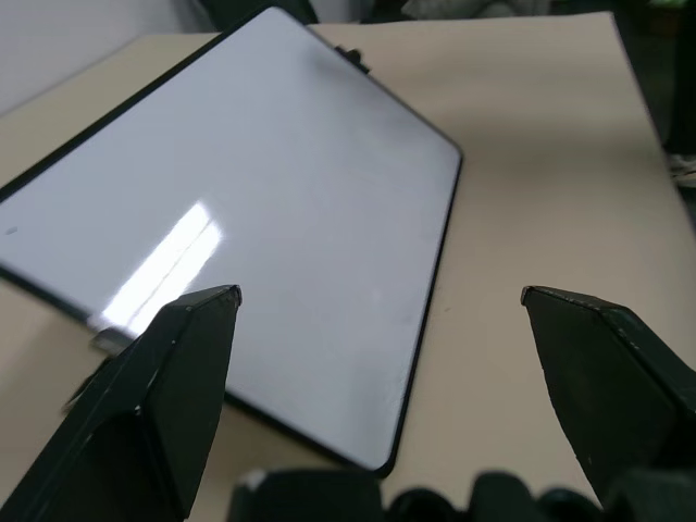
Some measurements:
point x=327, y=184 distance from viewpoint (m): 0.265
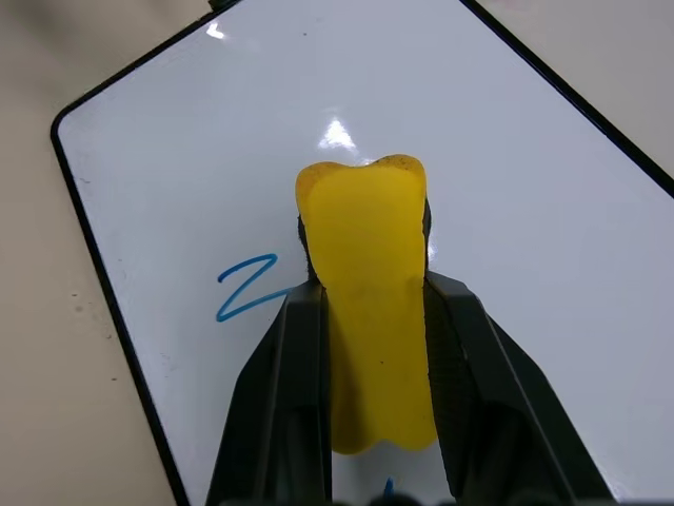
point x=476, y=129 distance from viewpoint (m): 0.169
